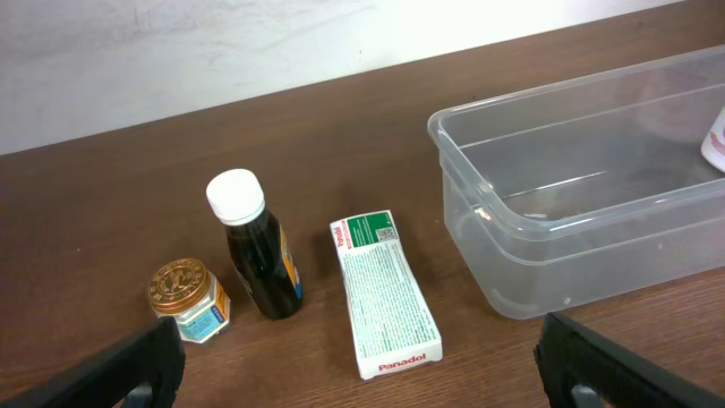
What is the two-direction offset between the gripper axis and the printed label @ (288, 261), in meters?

Aligning the claw with the printed label @ (288, 261) in the gripper's own frame takes 0.051 meters to the left and 0.073 meters down.

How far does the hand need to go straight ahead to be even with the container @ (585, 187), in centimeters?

Depth-wise, along the approach, the container @ (585, 187) lies in front of the fingers by 23.4 centimeters.

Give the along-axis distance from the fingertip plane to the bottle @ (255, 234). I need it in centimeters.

The forward offset of the bottle @ (255, 234) from the gripper's fingertips along the gripper's axis is 12.0 centimeters.

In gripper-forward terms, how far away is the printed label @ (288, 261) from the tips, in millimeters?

In the pointing direction, the distance still to close between the jaws and the printed label @ (288, 261) is 139 millimeters.

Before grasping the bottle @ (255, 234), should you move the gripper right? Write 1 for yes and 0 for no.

0

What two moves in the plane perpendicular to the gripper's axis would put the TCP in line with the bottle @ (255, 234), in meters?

In the end effector's frame, pointing the fingers straight at the bottle @ (255, 234) calls for a shift of 0.064 meters to the left and 0.041 meters down.

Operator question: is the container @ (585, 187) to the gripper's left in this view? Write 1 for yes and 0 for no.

0

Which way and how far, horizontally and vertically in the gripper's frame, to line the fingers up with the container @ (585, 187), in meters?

In the tool frame, pointing the fingers straight at the container @ (585, 187) calls for a shift of 0.201 meters to the right and 0.059 meters down.

